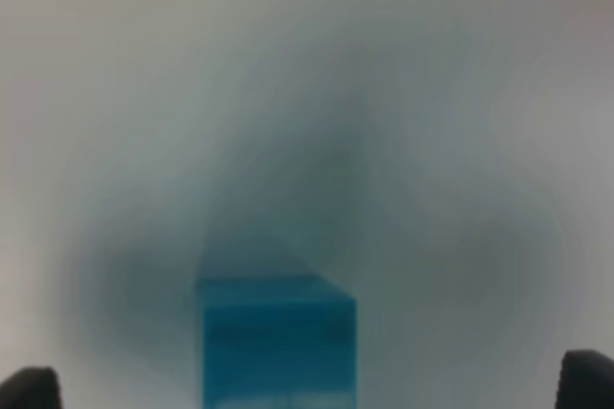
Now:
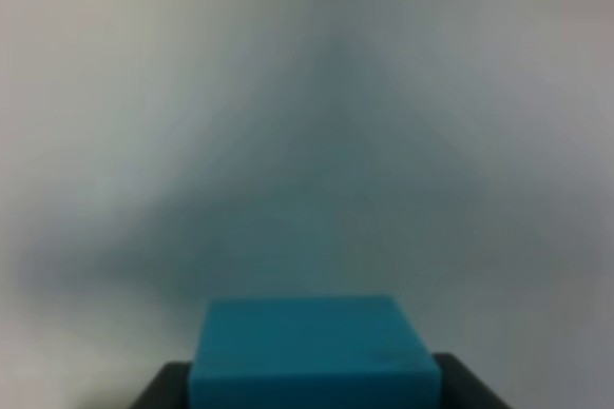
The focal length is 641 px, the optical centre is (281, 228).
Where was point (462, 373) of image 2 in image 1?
moved
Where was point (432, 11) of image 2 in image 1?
out of view
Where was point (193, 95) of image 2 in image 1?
out of view
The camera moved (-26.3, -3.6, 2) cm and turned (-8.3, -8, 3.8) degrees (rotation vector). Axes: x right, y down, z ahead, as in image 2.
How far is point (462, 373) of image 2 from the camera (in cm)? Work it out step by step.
In image 1: it moved, so can't triangulate
Depth ≈ 11.9 cm
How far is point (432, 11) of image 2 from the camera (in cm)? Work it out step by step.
In image 1: out of view, so can't triangulate
Depth ≈ 14.8 cm
